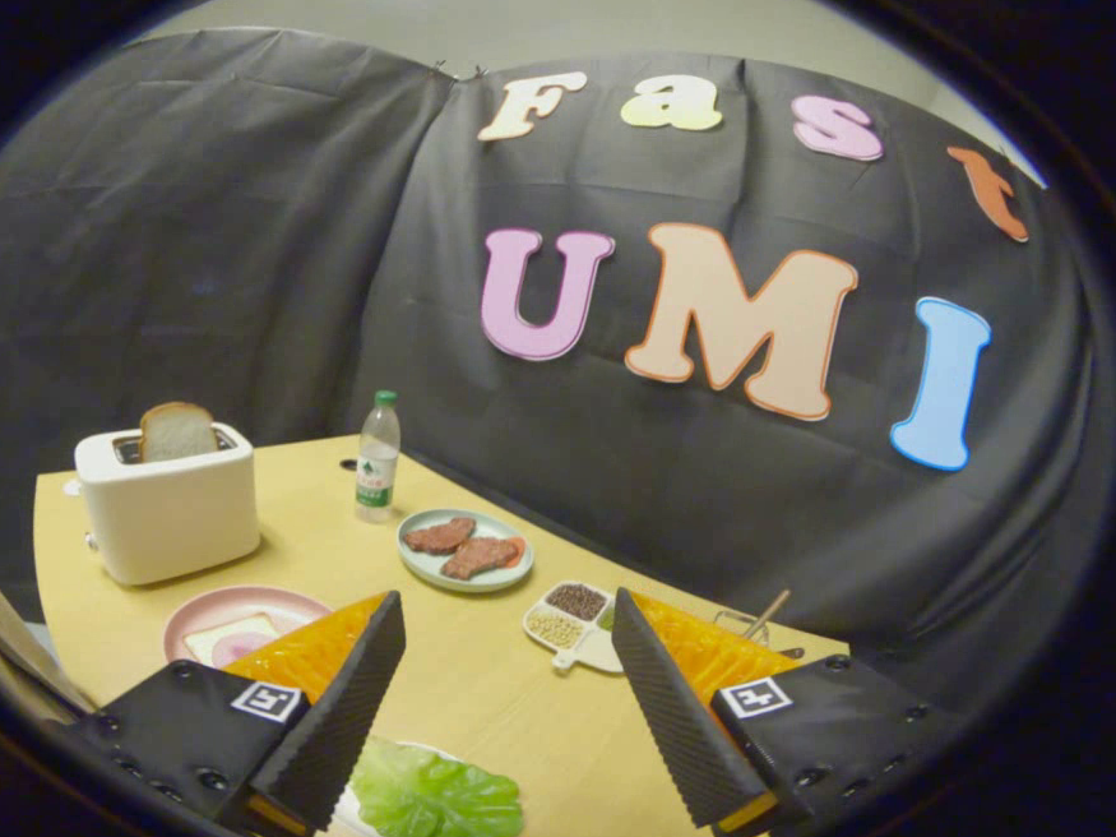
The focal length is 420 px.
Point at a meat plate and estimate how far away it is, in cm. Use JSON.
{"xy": [500, 578], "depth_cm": 56.0}
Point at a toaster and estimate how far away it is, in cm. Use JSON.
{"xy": [171, 508], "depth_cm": 32.6}
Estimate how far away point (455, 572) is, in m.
0.535
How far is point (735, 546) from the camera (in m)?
0.603
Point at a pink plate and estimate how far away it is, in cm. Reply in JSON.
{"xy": [234, 604], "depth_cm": 34.1}
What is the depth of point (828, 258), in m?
0.454
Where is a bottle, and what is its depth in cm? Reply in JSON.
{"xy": [381, 431], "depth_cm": 59.7}
